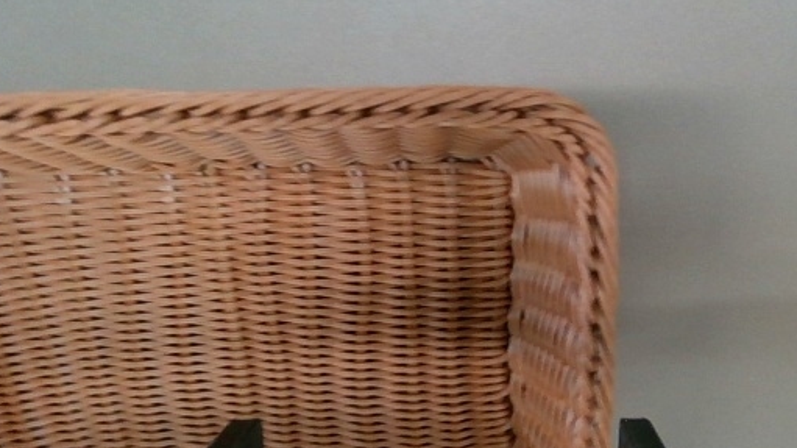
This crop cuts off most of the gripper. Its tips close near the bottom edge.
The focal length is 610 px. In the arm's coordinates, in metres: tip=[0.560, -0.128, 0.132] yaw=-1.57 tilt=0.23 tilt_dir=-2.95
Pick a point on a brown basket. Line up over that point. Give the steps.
Brown basket: pixel (367, 270)
Where the gripper would land: (446, 252)
Error right in the picture: about -0.038 m
Error up in the picture: about -0.008 m
Picture right, in the arm's axes = (cos(yaw), sin(yaw)) = (cos(-1.57), sin(-1.57)) = (0.001, -1.000)
Picture up, in the arm's axes = (-sin(yaw), cos(yaw)) = (1.000, 0.001)
Move = error right * picture right + error up * picture up = -0.038 * (0.001, -1.000) + (-0.008) * (1.000, 0.001) = (-0.008, 0.038) m
New position = tip + move = (0.560, -0.128) + (-0.008, 0.038) = (0.552, -0.090) m
Length of the move = sqrt((-0.008)^2 + 0.038^2) = 0.039 m
Lined up before moving (within 0.02 m)? 0.039 >= 0.02, so no
